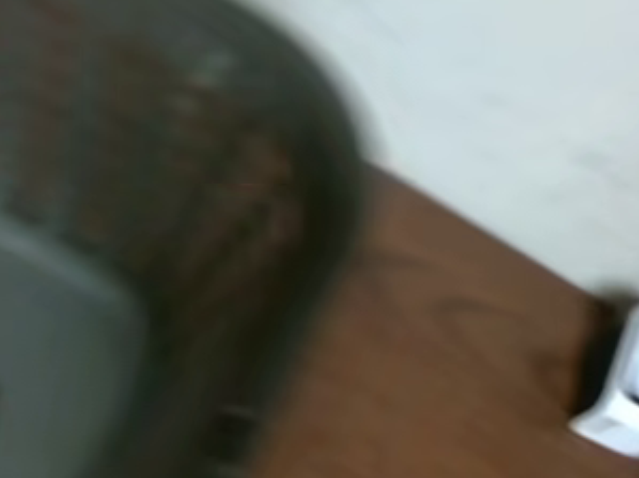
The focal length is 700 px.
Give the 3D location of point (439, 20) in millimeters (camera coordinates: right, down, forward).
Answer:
(86, -154, 496)

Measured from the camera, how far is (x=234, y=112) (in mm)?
330

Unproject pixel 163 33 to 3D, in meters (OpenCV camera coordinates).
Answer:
(-0.063, -0.086, 0.313)

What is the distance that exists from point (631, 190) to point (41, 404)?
18.09 inches

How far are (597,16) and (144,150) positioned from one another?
0.970 feet

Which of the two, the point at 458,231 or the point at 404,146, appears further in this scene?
the point at 458,231

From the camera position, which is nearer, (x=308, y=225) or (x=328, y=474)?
(x=308, y=225)

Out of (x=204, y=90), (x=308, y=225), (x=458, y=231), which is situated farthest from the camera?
(x=458, y=231)

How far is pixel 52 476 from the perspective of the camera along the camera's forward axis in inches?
16.87

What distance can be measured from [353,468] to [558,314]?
270 mm

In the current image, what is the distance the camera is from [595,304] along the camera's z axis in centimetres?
68.2

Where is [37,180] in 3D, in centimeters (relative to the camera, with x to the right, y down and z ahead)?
(-16.3, -3.3, 44.2)

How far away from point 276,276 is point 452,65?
0.915 ft

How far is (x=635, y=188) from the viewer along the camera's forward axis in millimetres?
545

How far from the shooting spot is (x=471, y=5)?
477 millimetres

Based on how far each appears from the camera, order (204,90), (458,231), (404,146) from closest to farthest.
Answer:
(204,90) < (404,146) < (458,231)

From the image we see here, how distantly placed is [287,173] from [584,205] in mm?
355

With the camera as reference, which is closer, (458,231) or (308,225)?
(308,225)

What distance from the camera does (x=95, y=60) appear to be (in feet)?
1.127

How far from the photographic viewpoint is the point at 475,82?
52.5cm

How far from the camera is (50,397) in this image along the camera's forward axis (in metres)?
0.447

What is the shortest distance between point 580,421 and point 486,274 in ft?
0.531

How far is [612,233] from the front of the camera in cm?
59.8
